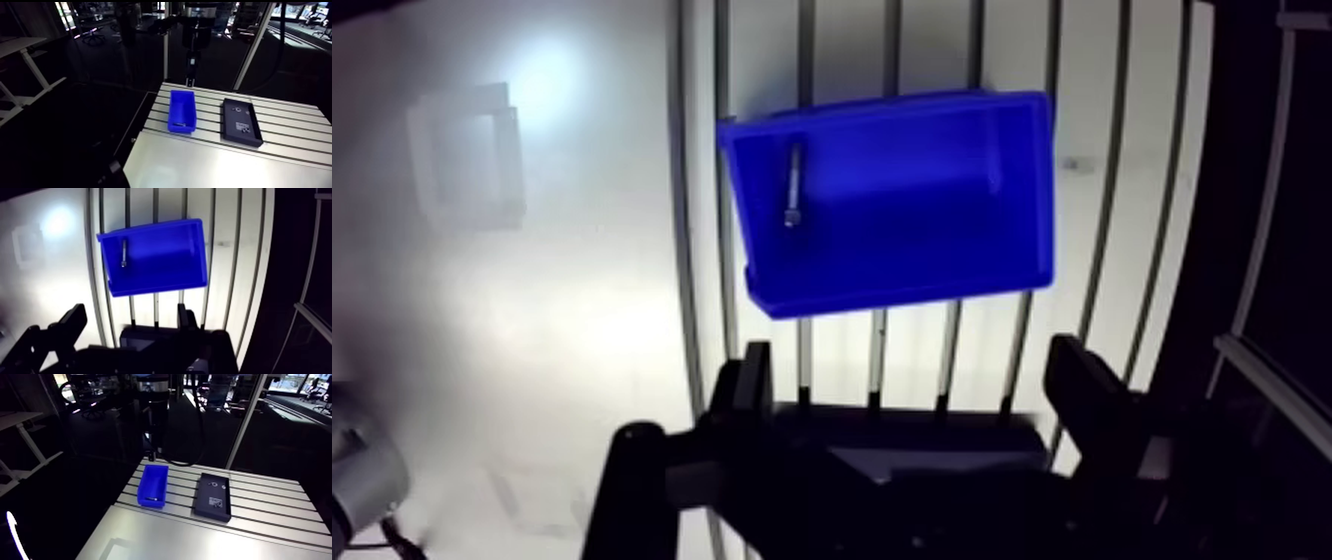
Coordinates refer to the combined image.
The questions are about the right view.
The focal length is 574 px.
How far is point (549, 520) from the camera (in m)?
0.454
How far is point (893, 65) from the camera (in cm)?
31.9
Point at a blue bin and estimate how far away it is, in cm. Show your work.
Position in the image: (927, 284)
Edge pixels: (881, 97), (905, 306)
Size in pixels = √((905 - 881)² + (306 - 97)²) = 210 px
Real size ≈ 10.7 cm
Depth = focal length × real size / size in pixels = 574 × 10.7 / 210 = 29.2 cm
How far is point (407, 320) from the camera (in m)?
0.380
